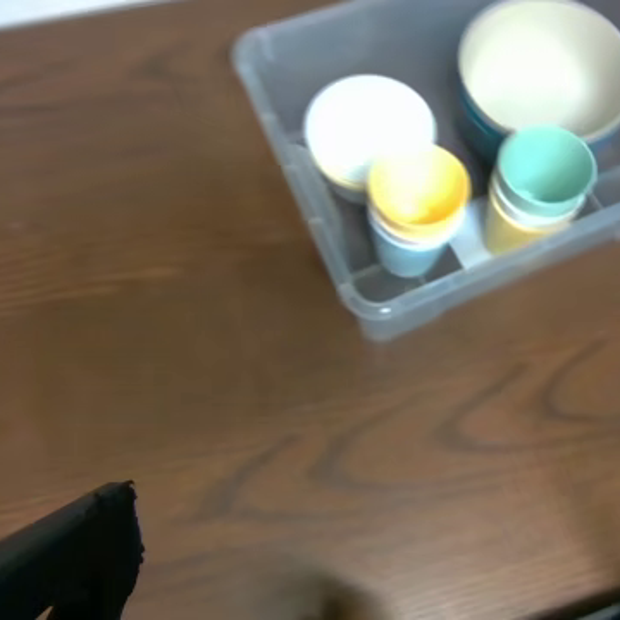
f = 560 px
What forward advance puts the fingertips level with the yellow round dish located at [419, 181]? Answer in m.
0.378 m
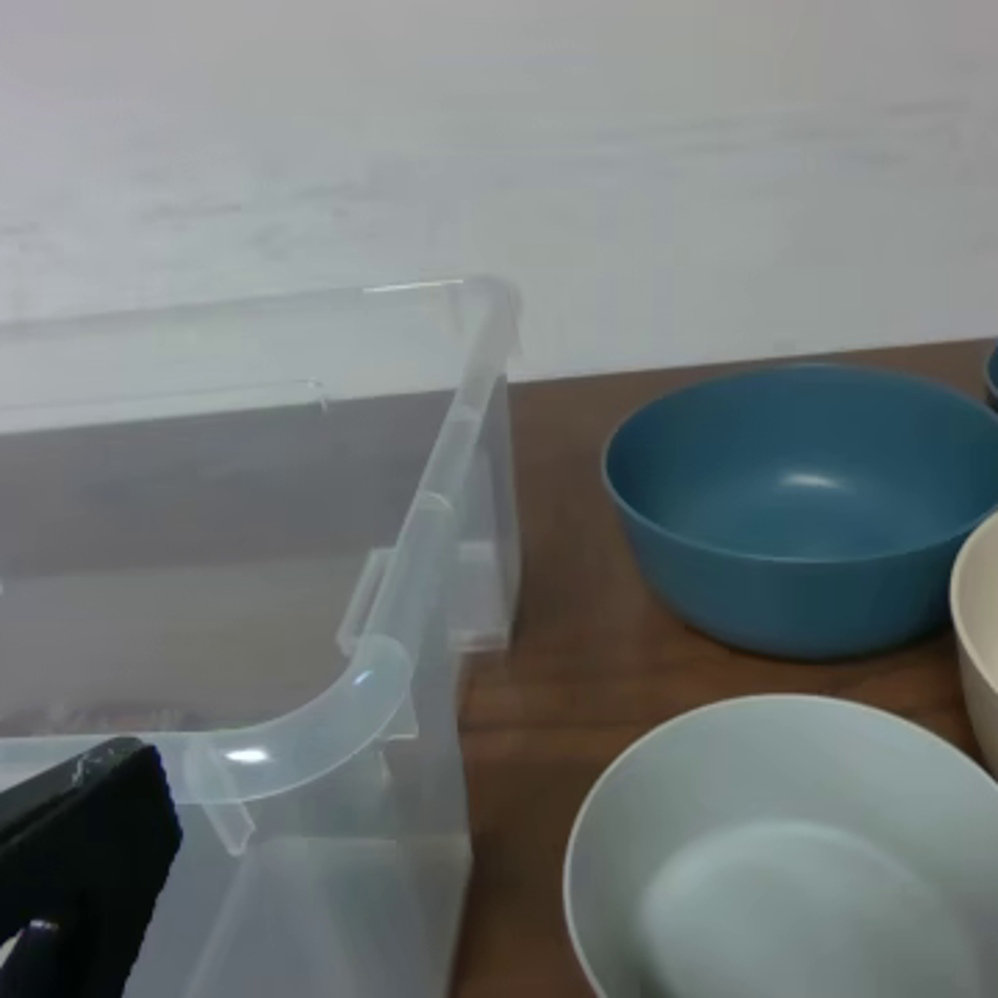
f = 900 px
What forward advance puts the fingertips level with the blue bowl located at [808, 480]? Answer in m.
0.338 m
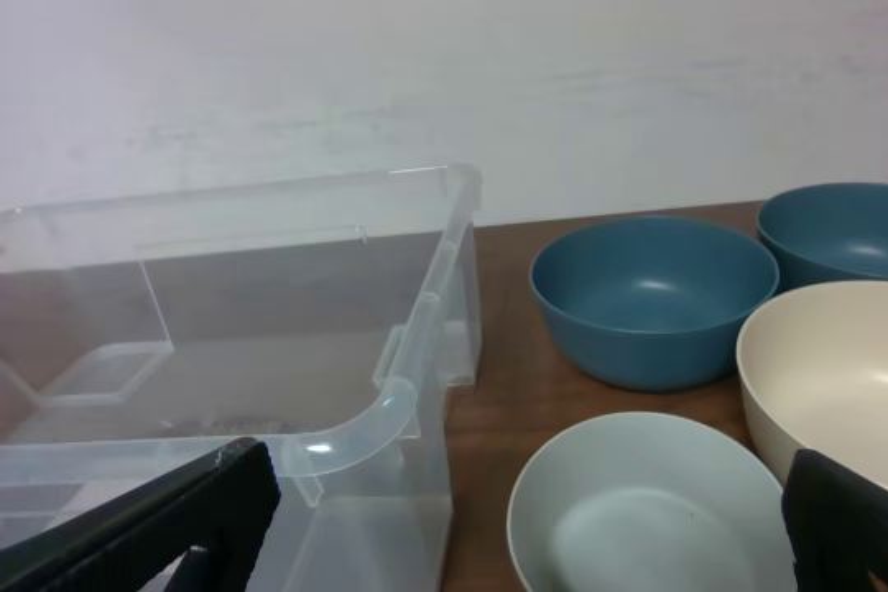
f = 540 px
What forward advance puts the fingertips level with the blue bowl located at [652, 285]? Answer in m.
0.338 m
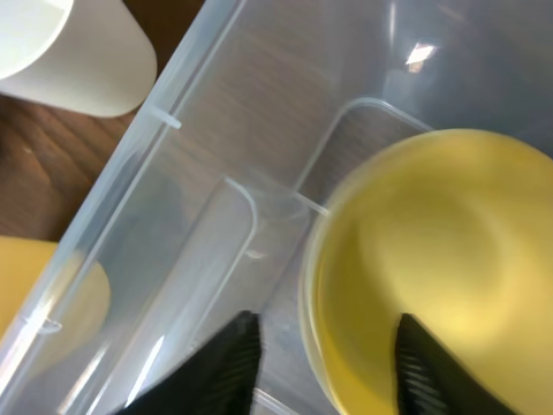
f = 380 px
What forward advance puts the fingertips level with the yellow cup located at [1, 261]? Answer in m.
0.046 m
